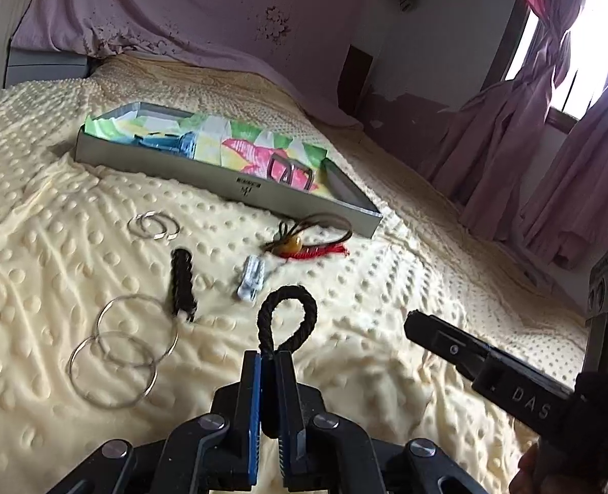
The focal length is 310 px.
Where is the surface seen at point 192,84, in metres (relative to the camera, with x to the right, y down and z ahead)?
(-0.397, -0.628, 1.019)

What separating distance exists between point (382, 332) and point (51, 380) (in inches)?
8.36

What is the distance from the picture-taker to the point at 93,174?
0.781 ft

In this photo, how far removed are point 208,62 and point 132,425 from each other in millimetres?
1405

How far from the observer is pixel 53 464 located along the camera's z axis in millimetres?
67

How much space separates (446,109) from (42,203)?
151.4 cm

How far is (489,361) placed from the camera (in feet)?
0.39

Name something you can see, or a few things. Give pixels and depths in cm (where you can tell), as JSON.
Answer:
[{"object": "shallow grey box", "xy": [169, 170], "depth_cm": 27.3}, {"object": "black clip", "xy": [182, 290], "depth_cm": 17.6}, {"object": "white clip", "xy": [251, 277], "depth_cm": 21.1}, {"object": "corded amber bead", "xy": [296, 242], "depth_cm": 26.8}, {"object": "blue clip", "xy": [169, 142]}]

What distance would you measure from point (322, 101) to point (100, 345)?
1690mm

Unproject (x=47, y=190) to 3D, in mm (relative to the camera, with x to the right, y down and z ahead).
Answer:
(-202, -53, 187)

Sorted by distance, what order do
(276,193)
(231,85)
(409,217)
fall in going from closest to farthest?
(276,193), (409,217), (231,85)

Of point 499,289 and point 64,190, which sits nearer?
point 64,190

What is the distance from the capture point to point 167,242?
0.20 meters

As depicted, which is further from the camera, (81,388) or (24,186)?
(24,186)

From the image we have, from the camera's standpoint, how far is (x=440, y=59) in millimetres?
1291

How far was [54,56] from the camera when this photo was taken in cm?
81.5

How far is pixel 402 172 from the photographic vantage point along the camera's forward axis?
1.19m

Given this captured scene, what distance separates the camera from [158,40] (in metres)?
1.05
